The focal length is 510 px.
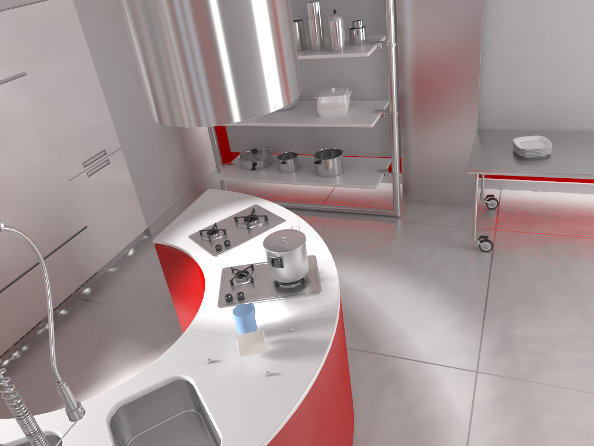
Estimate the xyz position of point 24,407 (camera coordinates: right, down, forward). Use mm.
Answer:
(-648, 437, 1221)

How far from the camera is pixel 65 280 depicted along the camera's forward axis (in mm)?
3795

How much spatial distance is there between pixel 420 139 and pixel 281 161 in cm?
118

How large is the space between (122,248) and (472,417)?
9.90 ft

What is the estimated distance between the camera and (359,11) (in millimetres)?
3936

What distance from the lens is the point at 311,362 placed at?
6.16 feet

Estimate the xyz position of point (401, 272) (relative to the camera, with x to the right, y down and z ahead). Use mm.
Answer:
(751, 353, 3709)

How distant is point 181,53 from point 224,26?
18 centimetres

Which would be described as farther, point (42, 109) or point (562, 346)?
point (42, 109)

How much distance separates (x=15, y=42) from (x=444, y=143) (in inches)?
124

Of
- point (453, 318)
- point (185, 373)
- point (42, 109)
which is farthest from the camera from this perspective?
point (42, 109)

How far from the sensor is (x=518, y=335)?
119 inches

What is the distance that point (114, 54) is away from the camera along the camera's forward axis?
4.06 m

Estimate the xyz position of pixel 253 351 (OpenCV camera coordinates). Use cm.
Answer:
(-16, 47, 188)

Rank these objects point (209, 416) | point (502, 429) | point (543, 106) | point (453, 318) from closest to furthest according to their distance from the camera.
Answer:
point (209, 416) < point (502, 429) < point (453, 318) < point (543, 106)

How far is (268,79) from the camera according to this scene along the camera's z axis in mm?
1901

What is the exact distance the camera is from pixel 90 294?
13.1 ft

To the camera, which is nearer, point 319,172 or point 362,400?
point 362,400

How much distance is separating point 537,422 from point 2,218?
3.31 meters

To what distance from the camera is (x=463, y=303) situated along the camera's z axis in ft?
10.9

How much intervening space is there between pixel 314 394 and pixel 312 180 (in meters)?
2.59

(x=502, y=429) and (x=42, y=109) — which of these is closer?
(x=502, y=429)

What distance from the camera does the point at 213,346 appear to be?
2015mm
